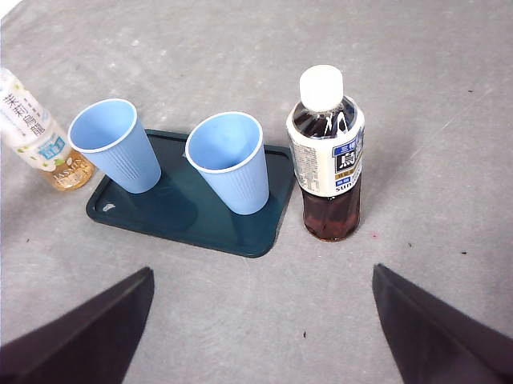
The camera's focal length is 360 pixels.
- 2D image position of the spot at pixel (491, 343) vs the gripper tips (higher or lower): Lower.
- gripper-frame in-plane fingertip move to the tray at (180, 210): Left by 106 millimeters, down by 120 millimeters.
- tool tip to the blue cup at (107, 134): 410 millimeters.
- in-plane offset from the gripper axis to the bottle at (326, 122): Right by 47 millimeters, up by 22 millimeters.
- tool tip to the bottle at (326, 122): 175 millimeters.
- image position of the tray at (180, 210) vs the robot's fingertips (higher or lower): Higher.
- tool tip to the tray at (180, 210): 360 millimeters.
